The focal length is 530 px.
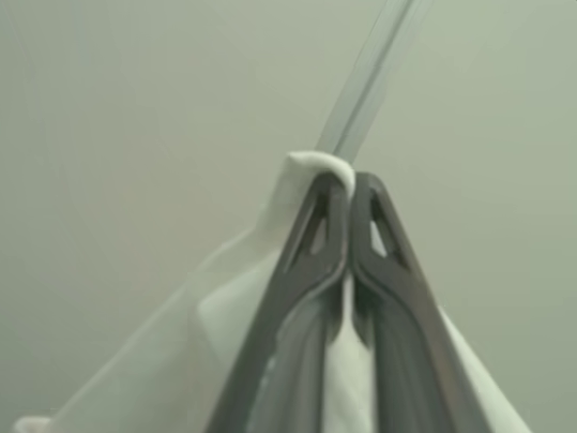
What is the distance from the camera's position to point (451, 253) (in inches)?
34.97

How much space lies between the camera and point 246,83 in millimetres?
726

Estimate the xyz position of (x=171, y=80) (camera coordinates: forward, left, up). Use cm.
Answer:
(69.7, 15.6, 18.3)

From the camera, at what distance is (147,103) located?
0.695 metres

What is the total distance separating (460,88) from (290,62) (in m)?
0.297

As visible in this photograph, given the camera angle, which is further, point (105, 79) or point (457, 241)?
point (457, 241)

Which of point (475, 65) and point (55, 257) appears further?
point (475, 65)

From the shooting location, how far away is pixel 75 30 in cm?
65.2

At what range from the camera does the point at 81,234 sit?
0.708 m

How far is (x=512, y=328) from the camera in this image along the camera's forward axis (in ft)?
3.144

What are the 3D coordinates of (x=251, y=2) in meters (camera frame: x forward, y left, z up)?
(0.705, 0.052, 0.297)

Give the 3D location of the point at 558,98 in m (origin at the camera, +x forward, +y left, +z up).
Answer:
(0.888, -0.483, 0.211)

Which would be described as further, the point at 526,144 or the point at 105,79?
the point at 526,144

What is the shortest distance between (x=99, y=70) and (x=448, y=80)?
0.527 m

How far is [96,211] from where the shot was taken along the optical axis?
706 mm

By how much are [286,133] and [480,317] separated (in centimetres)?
49.0

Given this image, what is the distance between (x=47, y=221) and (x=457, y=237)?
2.063 ft

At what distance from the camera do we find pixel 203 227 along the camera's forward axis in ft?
2.464

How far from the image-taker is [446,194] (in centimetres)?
86.3

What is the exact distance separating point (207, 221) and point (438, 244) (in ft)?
1.281

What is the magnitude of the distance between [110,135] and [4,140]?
124mm
